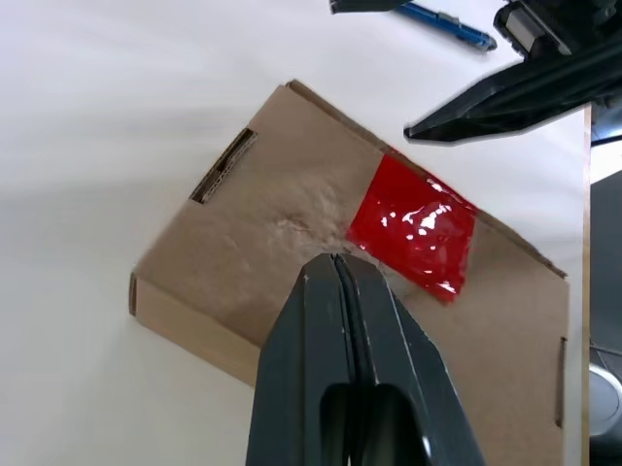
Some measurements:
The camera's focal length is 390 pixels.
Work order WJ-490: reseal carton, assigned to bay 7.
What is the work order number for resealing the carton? The work order number is WJ-490.
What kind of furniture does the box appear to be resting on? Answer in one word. Table
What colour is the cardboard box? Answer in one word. Brown
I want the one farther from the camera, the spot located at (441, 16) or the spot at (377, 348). spot located at (441, 16)
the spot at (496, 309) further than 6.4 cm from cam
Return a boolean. true
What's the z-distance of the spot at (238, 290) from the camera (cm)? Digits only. 9.7
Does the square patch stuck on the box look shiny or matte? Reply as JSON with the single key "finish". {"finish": "shiny"}
